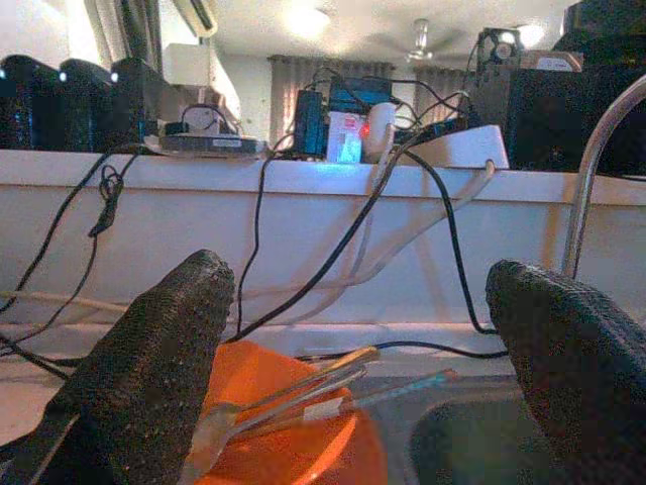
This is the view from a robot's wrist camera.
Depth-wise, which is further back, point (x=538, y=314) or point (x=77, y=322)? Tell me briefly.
Of point (x=538, y=314) and point (x=77, y=322), the camera is farther from point (x=77, y=322).
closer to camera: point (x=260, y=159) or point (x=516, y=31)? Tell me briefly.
Measured from the camera, the closer of point (x=260, y=159) and point (x=516, y=31) is point (x=260, y=159).
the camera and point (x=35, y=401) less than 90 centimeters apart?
yes
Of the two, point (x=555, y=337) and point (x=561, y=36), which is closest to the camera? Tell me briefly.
Point (x=555, y=337) and point (x=561, y=36) differ in depth, and the closer of them is point (x=555, y=337).
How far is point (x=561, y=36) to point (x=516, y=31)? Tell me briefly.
Between point (x=561, y=36) and point (x=516, y=31), the distance is 7.7 centimeters.
